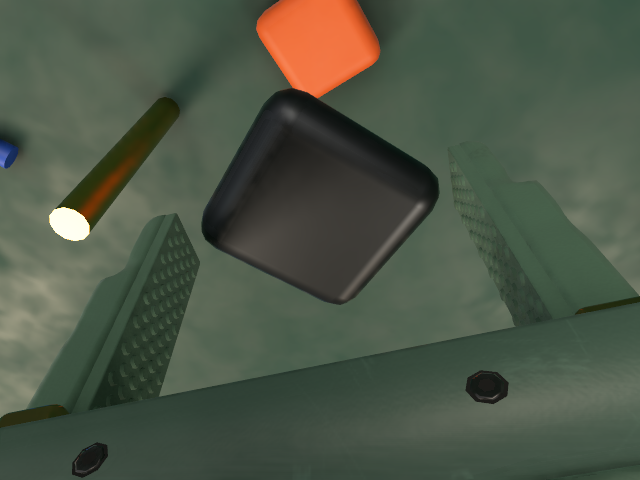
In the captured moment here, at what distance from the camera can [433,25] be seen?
271mm

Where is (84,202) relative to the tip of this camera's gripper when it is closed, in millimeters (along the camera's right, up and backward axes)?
(-94, 5, -49)

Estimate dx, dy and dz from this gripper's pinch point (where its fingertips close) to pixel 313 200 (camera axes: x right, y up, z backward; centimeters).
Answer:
(-0.1, 0.1, 1.2)

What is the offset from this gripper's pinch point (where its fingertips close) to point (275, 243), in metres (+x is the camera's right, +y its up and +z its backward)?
(-0.012, -0.011, 0.003)

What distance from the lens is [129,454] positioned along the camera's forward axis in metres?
0.06

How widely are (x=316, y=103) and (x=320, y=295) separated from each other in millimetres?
62

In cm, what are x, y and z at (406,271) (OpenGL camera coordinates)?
(6.4, -2.3, -36.9)

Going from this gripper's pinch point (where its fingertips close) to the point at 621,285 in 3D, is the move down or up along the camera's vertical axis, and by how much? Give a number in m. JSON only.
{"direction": "down", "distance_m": 0.017}

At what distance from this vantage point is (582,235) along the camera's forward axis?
95mm

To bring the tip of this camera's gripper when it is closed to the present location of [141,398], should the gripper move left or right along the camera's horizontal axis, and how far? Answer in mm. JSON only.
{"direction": "left", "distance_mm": 37}

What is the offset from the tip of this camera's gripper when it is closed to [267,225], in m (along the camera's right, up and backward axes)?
(-0.014, -0.006, 0.006)

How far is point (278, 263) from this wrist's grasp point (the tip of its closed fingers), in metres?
0.02

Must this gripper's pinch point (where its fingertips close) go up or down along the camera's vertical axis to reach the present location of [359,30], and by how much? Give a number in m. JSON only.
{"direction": "up", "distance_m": 0.096}

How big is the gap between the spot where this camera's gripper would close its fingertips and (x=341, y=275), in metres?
0.02

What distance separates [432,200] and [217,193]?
0.206 feet

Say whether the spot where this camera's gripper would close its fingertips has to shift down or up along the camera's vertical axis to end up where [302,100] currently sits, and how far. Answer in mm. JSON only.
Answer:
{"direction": "up", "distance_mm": 27}

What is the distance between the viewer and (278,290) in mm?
385

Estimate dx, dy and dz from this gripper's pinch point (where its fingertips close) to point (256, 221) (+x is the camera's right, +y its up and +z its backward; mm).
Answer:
(-17, -4, 7)

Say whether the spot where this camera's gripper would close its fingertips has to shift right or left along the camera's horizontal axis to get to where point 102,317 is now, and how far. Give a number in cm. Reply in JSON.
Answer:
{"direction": "left", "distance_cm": 4.8}

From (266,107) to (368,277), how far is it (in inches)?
2.42
